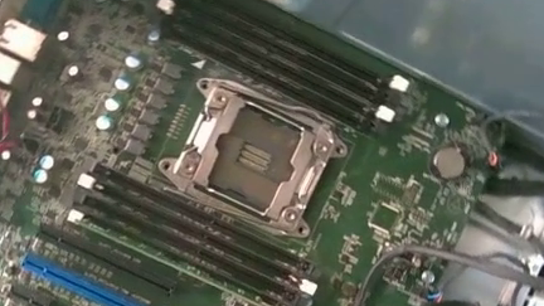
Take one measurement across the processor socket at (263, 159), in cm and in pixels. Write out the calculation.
Actual span: about 8.3 cm
Edge pixels: (194, 128), (316, 183)
Span in the image = sqrt((316 - 194)^2 + (183 - 128)^2) = 134 px
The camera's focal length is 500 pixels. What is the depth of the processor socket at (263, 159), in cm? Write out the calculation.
Depth = focal length * actual span / span in the image = 500 * 8.3 / 134 = 31.0 cm
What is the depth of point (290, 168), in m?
0.314
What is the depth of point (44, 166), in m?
0.299
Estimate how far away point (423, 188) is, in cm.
32.1
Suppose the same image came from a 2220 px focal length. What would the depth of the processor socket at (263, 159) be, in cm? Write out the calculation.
Depth = focal length * actual span / span in the image = 2220 * 8.3 / 134 = 137.5 cm
